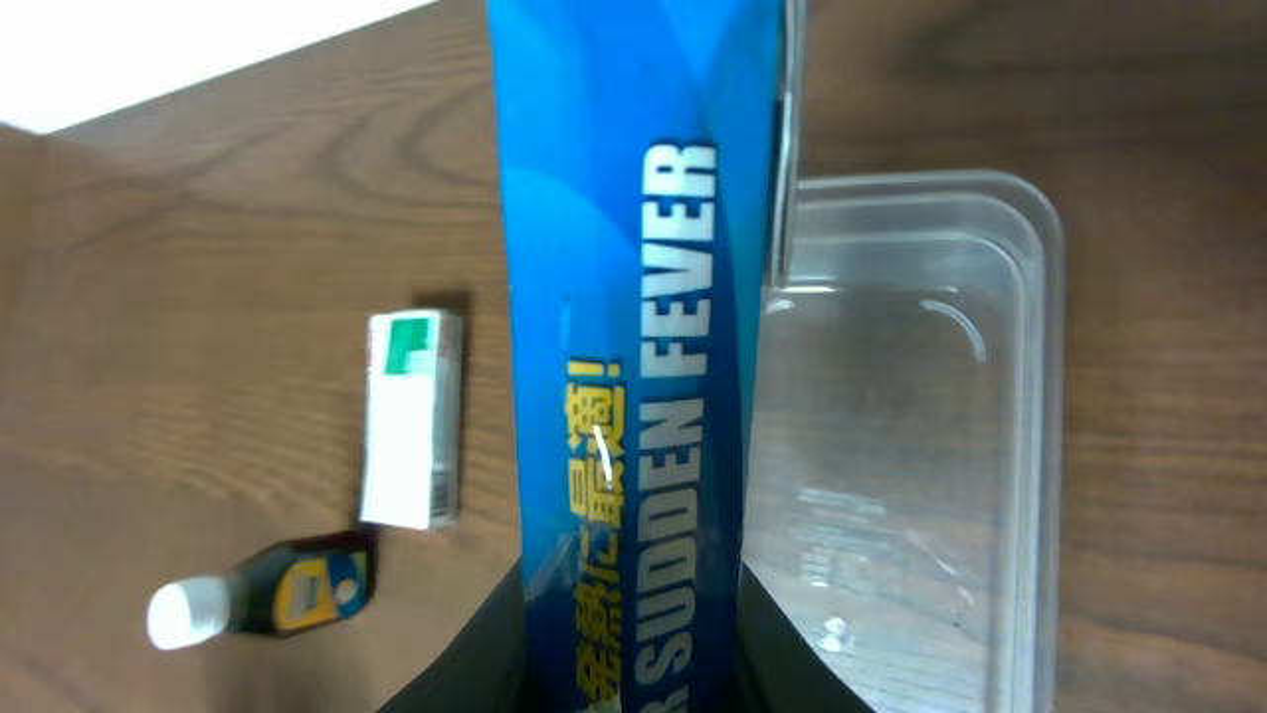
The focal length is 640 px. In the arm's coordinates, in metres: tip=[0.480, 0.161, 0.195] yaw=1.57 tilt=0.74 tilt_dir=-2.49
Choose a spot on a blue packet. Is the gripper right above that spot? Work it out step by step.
Blue packet: at (608, 305)
Where the gripper would land: (863, 497)
Error right in the image ≈ 0.021 m (measured in the arm's xy plane; from this camera angle, the point appears left of the landing spot)
Error up in the image ≈ 0.033 m
Image right, in the arm's axes = (cos(yaw), sin(yaw)) = (cos(1.57), sin(1.57)) = (0.001, 1.000)
Image up, in the arm's axes = (-sin(yaw), cos(yaw)) = (-1.000, 0.001)
Move = error right × image right + error up × image up = 0.021 × (0.001, 1.000) + 0.033 × (-1.000, 0.001) = (-0.033, 0.021) m
Target = tip + move = (0.480, 0.161) + (-0.033, 0.021) = (0.447, 0.182) m
Distance to move = √((-0.033)² + 0.021²) = 0.039 m
Lined up (within 0.02 m)? 0.039 ≥ 0.02, so no
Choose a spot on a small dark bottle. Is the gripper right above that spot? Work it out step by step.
Small dark bottle: at (301, 585)
Where the gripper would land: (863, 497)
Error right in the image ≈ -0.285 m
Error up in the image ≈ -0.057 m
Image right, in the arm's axes = (cos(yaw), sin(yaw)) = (cos(1.57), sin(1.57)) = (0.001, 1.000)
Image up, in the arm's axes = (-sin(yaw), cos(yaw)) = (-1.000, 0.001)
Move = error right × image right + error up × image up = -0.285 × (0.001, 1.000) + (-0.057) × (-1.000, 0.001) = (0.057, -0.285) m
Target = tip + move = (0.480, 0.161) + (0.057, -0.285) = (0.537, -0.124) m
Distance to move = √(0.057² + (-0.285)²) = 0.291 m
Lined up (within 0.02 m)? 0.291 ≥ 0.02, so no
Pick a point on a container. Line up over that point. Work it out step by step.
Container: at (903, 517)
Where the gripper would land: (863, 497)
Error right in the image ≈ 0.016 m
Error up in the image ≈ -0.008 m
Image right, in the arm's axes = (cos(yaw), sin(yaw)) = (cos(1.57), sin(1.57)) = (0.001, 1.000)
Image up, in the arm's axes = (-sin(yaw), cos(yaw)) = (-1.000, 0.001)
Move = error right × image right + error up × image up = 0.016 × (0.001, 1.000) + (-0.008) × (-1.000, 0.001) = (0.008, 0.016) m
Target = tip + move = (0.480, 0.161) + (0.008, 0.016) = (0.488, 0.177) m
Distance to move = √(0.008² + 0.016²) = 0.018 m
Lined up before the move (within 0.02 m)? 0.018 < 0.02, so yes
